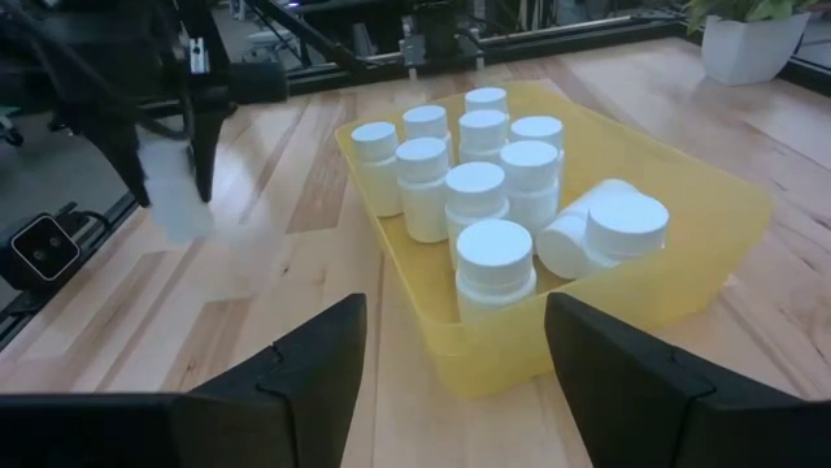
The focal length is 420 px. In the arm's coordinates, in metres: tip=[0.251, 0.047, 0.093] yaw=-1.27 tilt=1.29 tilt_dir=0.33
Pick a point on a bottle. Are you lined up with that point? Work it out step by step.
Bottle: pixel (422, 151)
Going straight down, the gripper lands: below the image
Gap right in the image: about -0.013 m
Gap up in the image: about 0.190 m
Image right, in the arm's axes = (cos(yaw), sin(yaw)) = (cos(-1.27), sin(-1.27)) = (0.296, -0.955)
Image up, in the arm's axes = (-sin(yaw), cos(yaw)) = (0.955, 0.296)
Move = gap right * image right + gap up * image up = -0.013 * (0.296, -0.955) + 0.190 * (0.955, 0.296) = (0.178, 0.069) m
Target = tip + move = (0.251, 0.047) + (0.178, 0.069) = (0.429, 0.116) m
Length of the move = sqrt(0.178^2 + 0.069^2) = 0.191 m
Lined up (within 0.02 m)? 0.191 >= 0.02, so no
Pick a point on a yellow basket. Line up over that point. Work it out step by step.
Yellow basket: pixel (488, 351)
Going straight down, the gripper lands: below the image
Gap right in the image: about 0.012 m
Gap up in the image: about 0.045 m
Image right, in the arm's axes = (cos(yaw), sin(yaw)) = (cos(-1.27), sin(-1.27)) = (0.296, -0.955)
Image up, in the arm's axes = (-sin(yaw), cos(yaw)) = (0.955, 0.296)
Move = gap right * image right + gap up * image up = 0.012 * (0.296, -0.955) + 0.045 * (0.955, 0.296) = (0.047, 0.002) m
Target = tip + move = (0.251, 0.047) + (0.047, 0.002) = (0.298, 0.049) m
Length of the move = sqrt(0.047^2 + 0.002^2) = 0.047 m
Lined up to begin with (within 0.02 m)? 0.047 >= 0.02, so no
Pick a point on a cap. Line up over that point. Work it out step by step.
Cap: pixel (373, 135)
Going straight down, the gripper lands: below the image
Gap right in the image: about -0.052 m
Gap up in the image: about 0.232 m
Image right, in the arm's axes = (cos(yaw), sin(yaw)) = (cos(-1.27), sin(-1.27)) = (0.296, -0.955)
Image up, in the arm's axes = (-sin(yaw), cos(yaw)) = (0.955, 0.296)
Move = gap right * image right + gap up * image up = -0.052 * (0.296, -0.955) + 0.232 * (0.955, 0.296) = (0.206, 0.118) m
Target = tip + move = (0.251, 0.047) + (0.206, 0.118) = (0.457, 0.165) m
Length of the move = sqrt(0.206^2 + 0.118^2) = 0.237 m
Lined up to begin with (within 0.02 m)? 0.237 >= 0.02, so no
